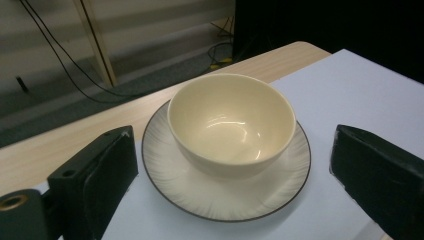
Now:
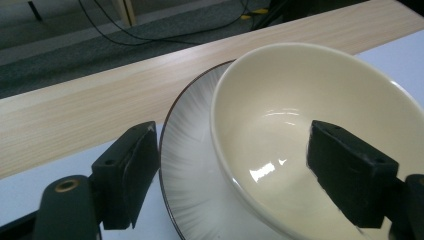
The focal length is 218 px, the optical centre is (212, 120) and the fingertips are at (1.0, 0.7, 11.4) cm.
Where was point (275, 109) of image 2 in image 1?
[217, 116]
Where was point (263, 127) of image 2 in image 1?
[212, 129]
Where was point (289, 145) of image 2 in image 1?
[231, 136]
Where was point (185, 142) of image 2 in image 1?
[160, 145]
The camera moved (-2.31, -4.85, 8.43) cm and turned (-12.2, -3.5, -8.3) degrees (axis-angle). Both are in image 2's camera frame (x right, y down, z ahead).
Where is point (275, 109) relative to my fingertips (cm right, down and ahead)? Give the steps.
In image 1: (217, 116)
Lens distortion: small
Without the rotation = (217, 116) rotated by (12.2, 3.5, 8.3) degrees = (235, 71)
Shift in x = 235 - 275 = -40 px
Pixels from centre = 235 - 212 = 23 px
Depth = (focal length * move right - pixels from centre * move ahead) / shift = (218 * (-2.31) - 23 * 8.43) / (-40) = (-503.58 - 193.89) / (-40) = -697.47 / (-40) = 17.4 cm
Right of the camera = (x - centre x) * depth / focal length = (275 - 212) * 17.4 / 218 = 5.0 cm
Down from the camera = (y - centre y) * depth / focal length = (109 - 120) * 17.4 / 218 = -0.9 cm
From the fingertips = (right, down, depth) - fingertips = (5.0, -0.9, 17.4) - (1.0, 0.7, 11.4) = (4.0, -1.6, 6.0) cm
Between the fingers? no
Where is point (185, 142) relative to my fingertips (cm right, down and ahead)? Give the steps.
In image 1: (160, 145)
Lens distortion: small
Without the rotation = (160, 145) rotated by (12.2, 3.5, 8.3) degrees = (174, 92)
Shift in y = 92 - 142 = -50 px
Pixels from centre = 92 - 120 = -28 px
Depth = (focal length * move down - pixels from centre * move ahead) / shift = (218 * (-4.85) - (-28) * 8.43) / (-50) = (-1057.3 - (-236.04)) / (-50) = -821.26 / (-50) = 16.4 cm
Right of the camera = (x - centre x) * depth / focal length = (185 - 212) * 16.4 / 218 = -2.0 cm
Down from the camera = (y - centre y) * depth / focal length = (142 - 120) * 16.4 / 218 = 1.7 cm
From the fingertips = (right, down, depth) - fingertips = (-2.0, 1.7, 16.4) - (1.0, 0.7, 11.4) = (-3.0, 1.0, 5.0) cm
Between the fingers? no
